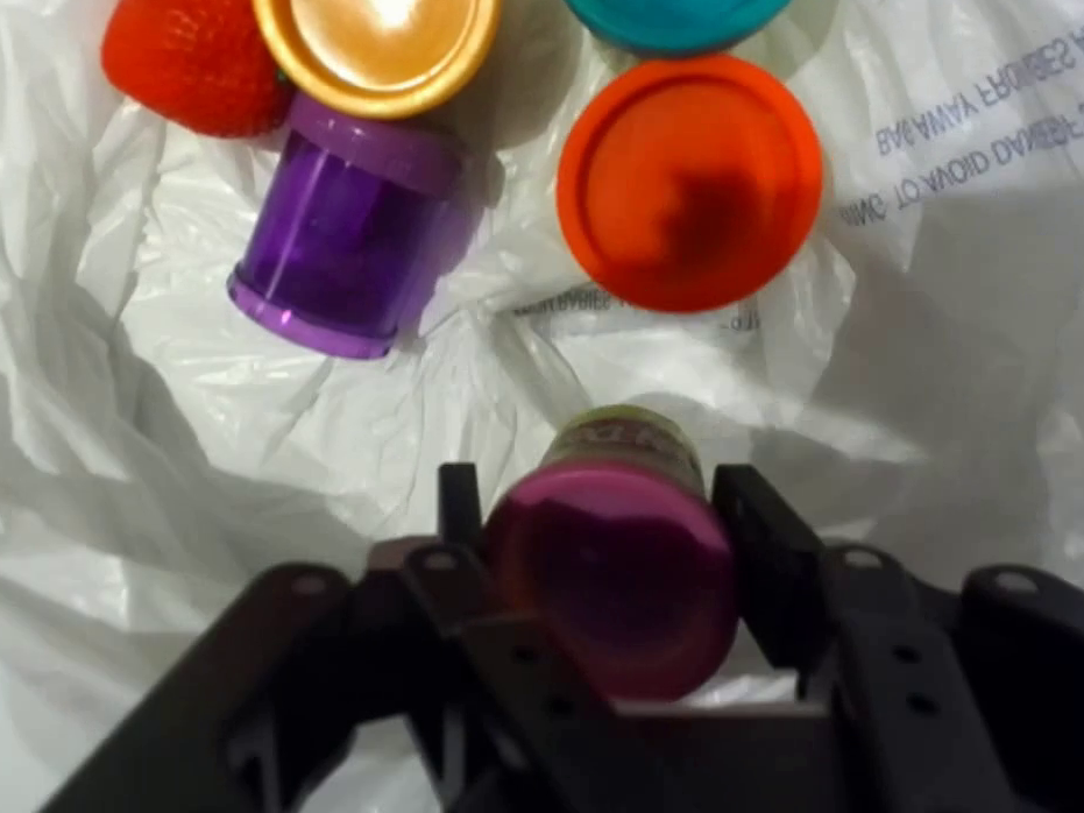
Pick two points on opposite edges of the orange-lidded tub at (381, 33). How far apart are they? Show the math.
True size ≈ 4.6 cm
Edge pixels: (268, 46), (489, 46)
Size in the image = 489 − 268 = 221 px
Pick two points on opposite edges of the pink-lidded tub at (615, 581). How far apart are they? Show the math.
True size ≈ 4.5 cm
Edge pixels: (539, 467), (732, 647)
Size in the image = √((732 − 539)² + (647 − 467)²) = 264 px
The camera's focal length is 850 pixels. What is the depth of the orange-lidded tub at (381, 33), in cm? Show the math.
Distance = focal length × true size / size in the image = 850 × 4.6 / 221 = 17.7 cm
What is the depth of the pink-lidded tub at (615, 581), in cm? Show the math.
Distance = focal length × true size / size in the image = 850 × 4.5 / 264 = 14.5 cm
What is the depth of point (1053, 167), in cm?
16.4
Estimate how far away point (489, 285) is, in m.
0.23
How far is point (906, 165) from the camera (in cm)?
18.7
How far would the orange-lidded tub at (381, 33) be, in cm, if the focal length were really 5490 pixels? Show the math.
Distance = focal length × true size / size in the image = 5490 × 4.6 / 221 = 114.3 cm
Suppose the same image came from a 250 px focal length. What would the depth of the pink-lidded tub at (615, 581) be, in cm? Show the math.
Distance = focal length × true size / size in the image = 250 × 4.5 / 264 = 4.3 cm
